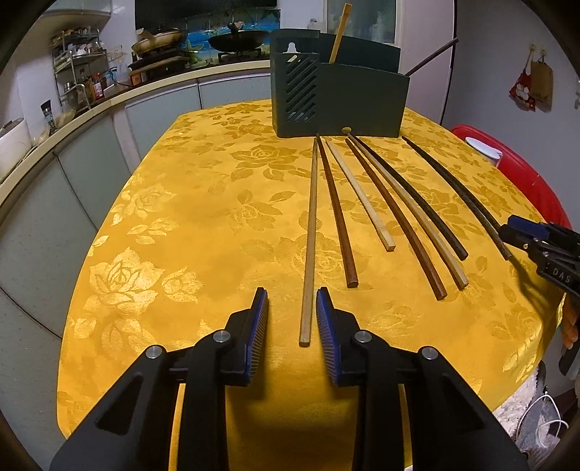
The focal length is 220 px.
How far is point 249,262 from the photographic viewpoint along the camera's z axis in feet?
0.486

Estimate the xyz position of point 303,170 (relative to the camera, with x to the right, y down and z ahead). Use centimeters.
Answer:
(1.5, -7.5, 22.9)

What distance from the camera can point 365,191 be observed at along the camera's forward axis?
20.3 cm

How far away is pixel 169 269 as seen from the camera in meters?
0.143

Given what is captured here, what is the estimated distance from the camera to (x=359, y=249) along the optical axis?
155 mm

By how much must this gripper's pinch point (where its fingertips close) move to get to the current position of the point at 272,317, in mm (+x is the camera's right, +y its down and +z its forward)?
(-9, 9, -9)

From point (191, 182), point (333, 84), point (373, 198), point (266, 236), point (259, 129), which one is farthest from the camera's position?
point (259, 129)

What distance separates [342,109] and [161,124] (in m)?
0.891

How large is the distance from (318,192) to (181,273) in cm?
13.6

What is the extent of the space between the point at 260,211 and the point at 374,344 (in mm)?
141

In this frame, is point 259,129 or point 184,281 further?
point 259,129

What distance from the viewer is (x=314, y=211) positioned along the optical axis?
0.599 ft

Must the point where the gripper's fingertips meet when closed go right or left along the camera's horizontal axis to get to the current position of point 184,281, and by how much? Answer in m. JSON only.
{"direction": "left", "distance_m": 0.070}

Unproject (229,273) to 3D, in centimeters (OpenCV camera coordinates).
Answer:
(-3.9, 2.1, 14.2)

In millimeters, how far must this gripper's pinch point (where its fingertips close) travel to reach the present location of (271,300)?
10

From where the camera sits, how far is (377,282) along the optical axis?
0.135m

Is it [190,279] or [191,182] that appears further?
[191,182]

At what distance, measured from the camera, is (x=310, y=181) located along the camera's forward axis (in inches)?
8.41

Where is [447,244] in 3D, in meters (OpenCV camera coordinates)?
(0.134, 0.003, 0.156)

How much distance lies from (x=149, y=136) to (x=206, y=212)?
962mm

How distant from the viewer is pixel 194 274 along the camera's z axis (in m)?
0.141

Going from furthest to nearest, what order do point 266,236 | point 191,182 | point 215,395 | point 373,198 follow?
point 191,182 > point 373,198 > point 266,236 > point 215,395

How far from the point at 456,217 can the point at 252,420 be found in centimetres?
24.1

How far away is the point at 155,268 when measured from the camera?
14.3cm

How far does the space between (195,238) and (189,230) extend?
0.041 feet

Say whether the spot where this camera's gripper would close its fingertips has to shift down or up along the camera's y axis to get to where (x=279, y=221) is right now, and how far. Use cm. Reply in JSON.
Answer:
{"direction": "up", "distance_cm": 5.0}
